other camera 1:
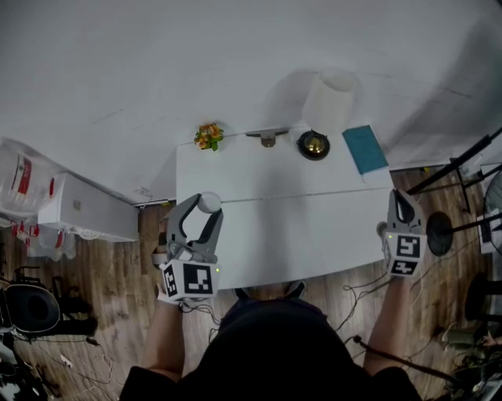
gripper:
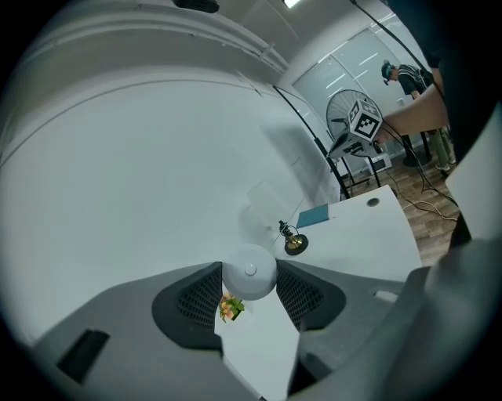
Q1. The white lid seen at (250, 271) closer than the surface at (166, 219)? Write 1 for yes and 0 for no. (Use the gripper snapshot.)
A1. 1

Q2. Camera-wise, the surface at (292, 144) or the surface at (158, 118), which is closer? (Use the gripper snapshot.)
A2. surface at (158, 118)

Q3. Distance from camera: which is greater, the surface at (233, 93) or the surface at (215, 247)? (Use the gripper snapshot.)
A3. surface at (233, 93)

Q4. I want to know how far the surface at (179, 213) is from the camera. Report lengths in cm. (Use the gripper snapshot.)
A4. 42

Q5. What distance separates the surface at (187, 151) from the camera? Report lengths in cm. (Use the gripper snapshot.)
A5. 51

